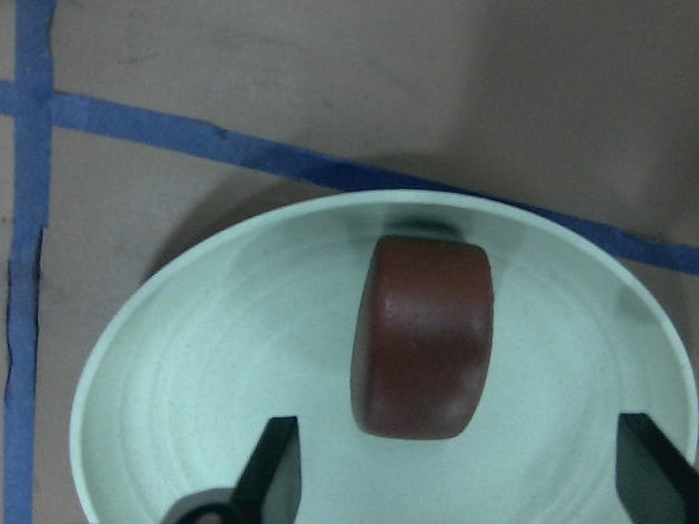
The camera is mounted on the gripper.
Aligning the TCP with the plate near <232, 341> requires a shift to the left.
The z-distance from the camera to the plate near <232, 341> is 191 mm.
